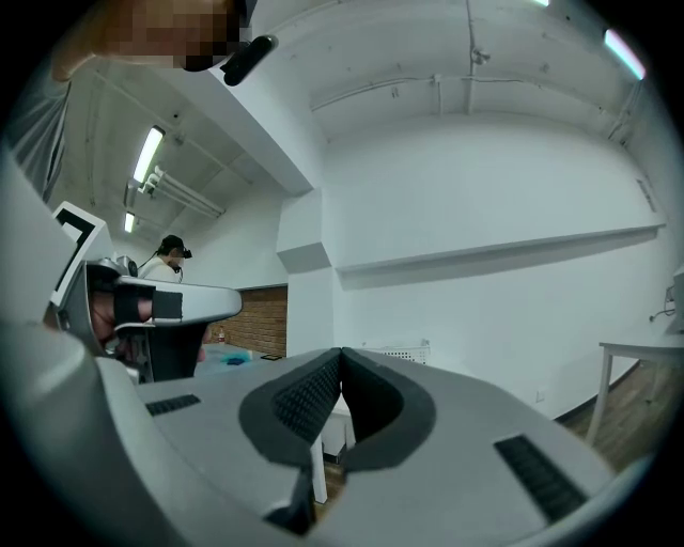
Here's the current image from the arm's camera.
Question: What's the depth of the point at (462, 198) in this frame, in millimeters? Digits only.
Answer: 868

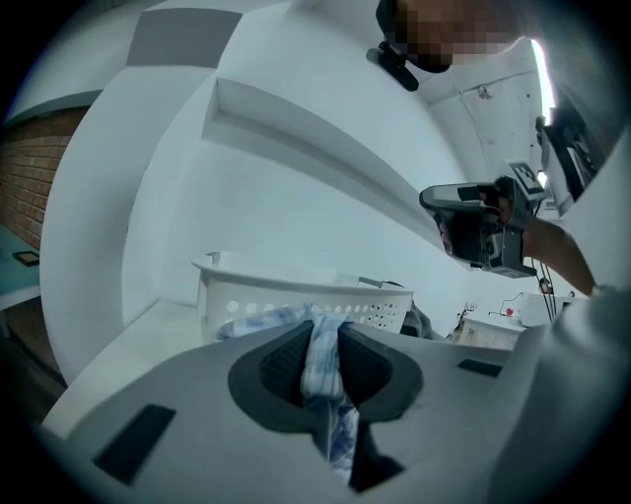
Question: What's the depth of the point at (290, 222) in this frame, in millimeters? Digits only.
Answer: 494

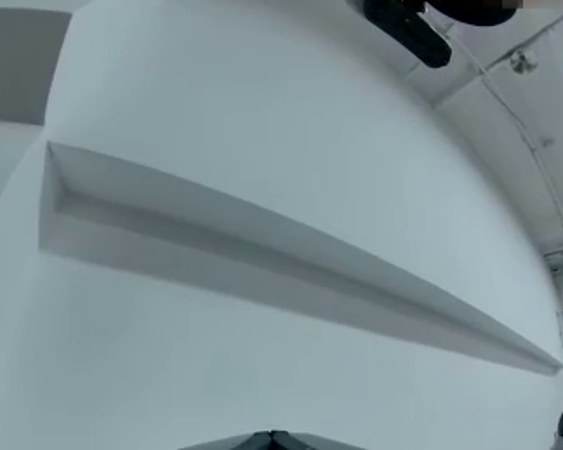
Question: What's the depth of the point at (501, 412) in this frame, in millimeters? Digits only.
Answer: 1016

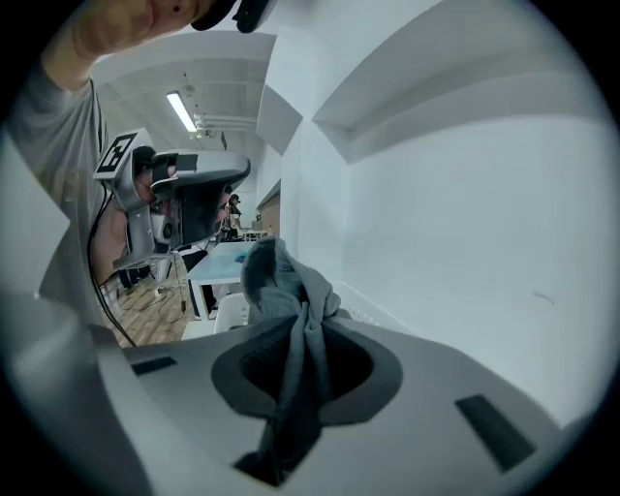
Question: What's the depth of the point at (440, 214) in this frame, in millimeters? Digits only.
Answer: 241

